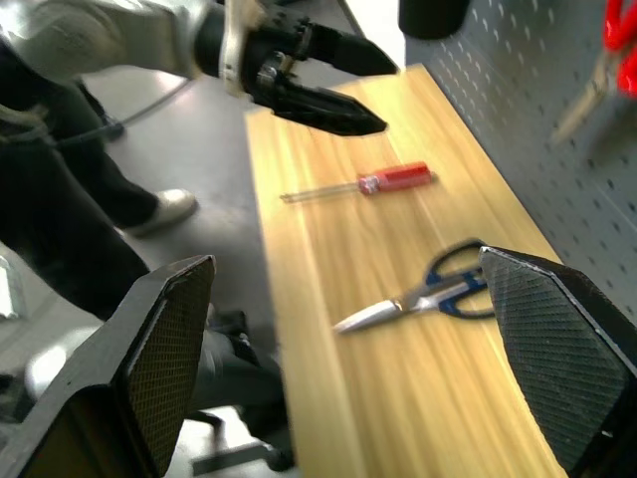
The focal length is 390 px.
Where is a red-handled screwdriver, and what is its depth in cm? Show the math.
Pixel: (405, 176)
Opposite edges: (282, 199), (430, 172)
Size in the image = √((430 − 282)² + (199 − 172)²) = 150 px
Physical size ≈ 18.5 cm
Depth = focal length × physical size / size in the image = 390 × 18.5 / 150 = 48.1 cm
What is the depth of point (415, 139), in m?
0.515
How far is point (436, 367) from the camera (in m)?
0.342
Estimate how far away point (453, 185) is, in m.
0.458
